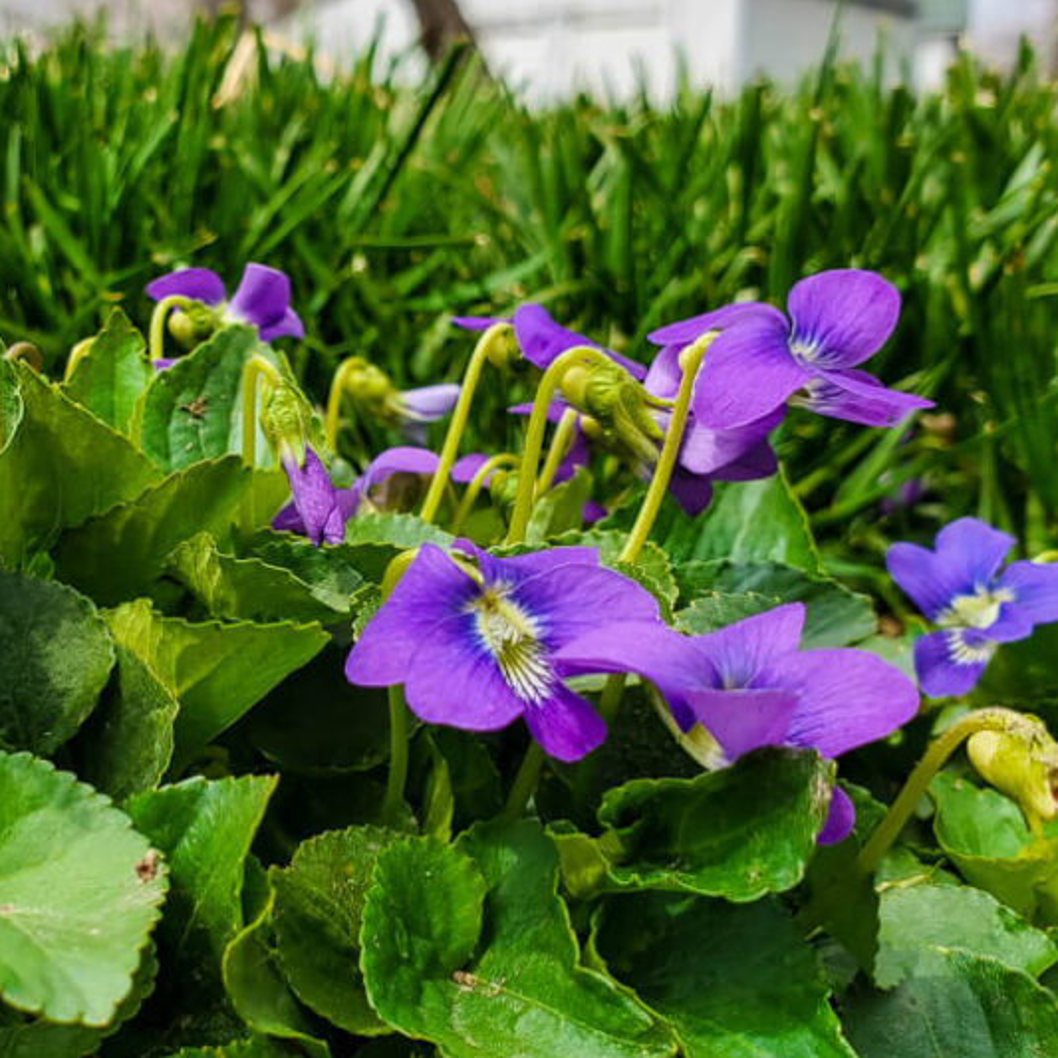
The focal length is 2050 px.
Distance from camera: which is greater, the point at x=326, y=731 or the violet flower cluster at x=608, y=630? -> the point at x=326, y=731
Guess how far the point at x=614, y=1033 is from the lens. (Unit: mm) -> approx. 168 millimeters
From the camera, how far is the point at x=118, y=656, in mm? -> approx. 190 millimeters
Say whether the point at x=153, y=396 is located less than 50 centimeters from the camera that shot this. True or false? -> true
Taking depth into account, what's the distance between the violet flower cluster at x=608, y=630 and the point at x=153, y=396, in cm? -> approx. 7.5 centimeters
